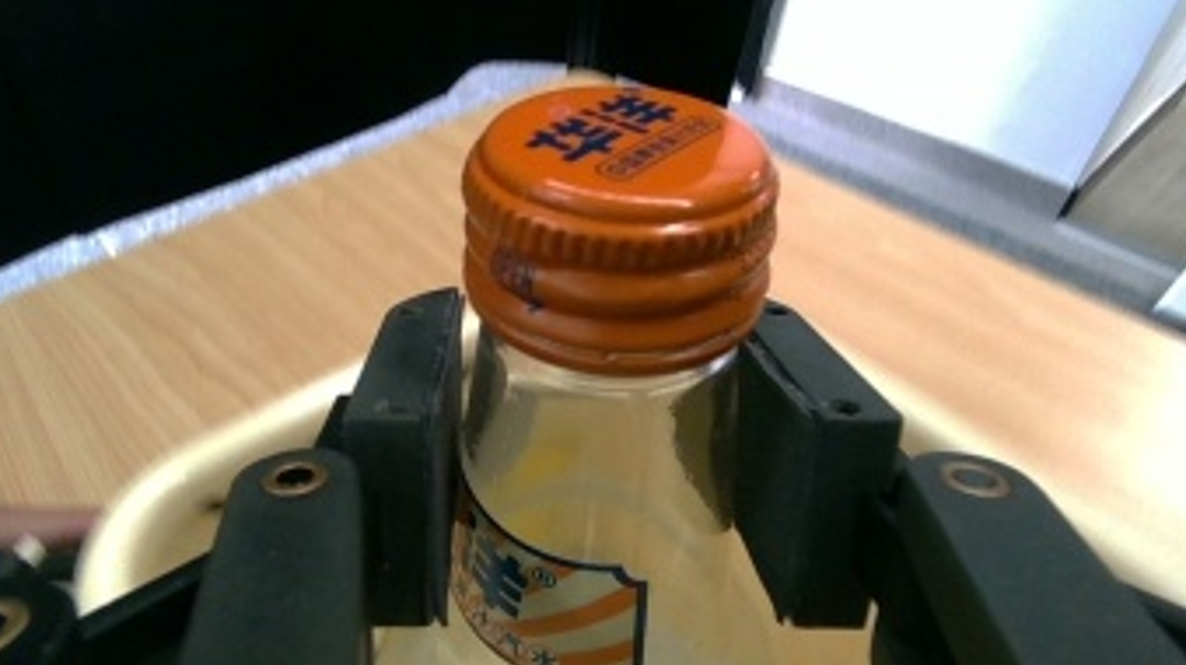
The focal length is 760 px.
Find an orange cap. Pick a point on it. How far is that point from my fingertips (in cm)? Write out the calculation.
Where the fingertips would meet: at (580, 351), depth ≈ 11.2 cm
Orange cap: at (620, 222), depth ≈ 6.6 cm
Ahead = object depth − fingertip depth = 6.6 − 11.2 = -4.6 cm
Right of the fingertips ≈ 0.0 cm
Down from the fingertips ≈ -1.4 cm
Straight-line distance = √(ahead² + right² + down²) = √((-4.6)² + 0.0² + (-1.4)²) = 4.8 cm
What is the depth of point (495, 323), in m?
0.076
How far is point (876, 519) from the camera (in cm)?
7.4
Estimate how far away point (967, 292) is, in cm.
42.0
